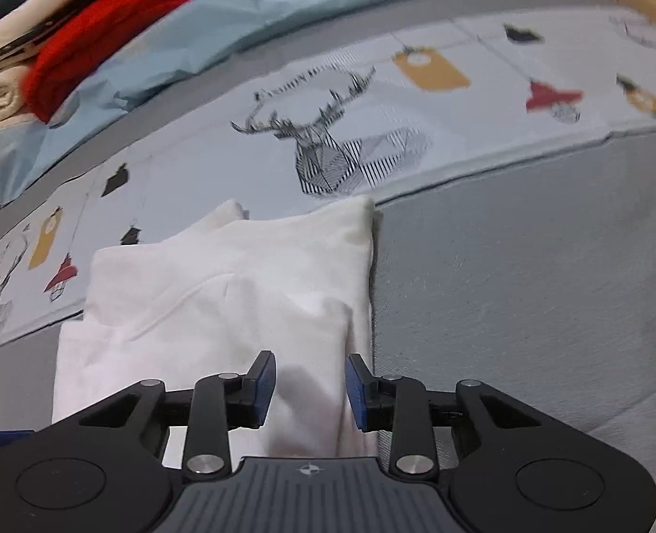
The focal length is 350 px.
Which is more close to camera, point <278, 97> or point <191, 98>?
Point <278, 97>
Depth to point <80, 427>, please. [m]
0.057 meters
Next: point <52, 198> or point <530, 523>, which is closer to the camera?
Point <530, 523>
Compute the norm of the vector from point <530, 523> to point <540, 170>. [m]
0.272 meters
How far away does point <540, 170> sit from the point where this was shot, in m?
0.241 meters
how far is it point <353, 283> to point <52, 198>
[m]
0.640 meters
How far is point <353, 283> from where the picture was taken, in m?
0.226 meters
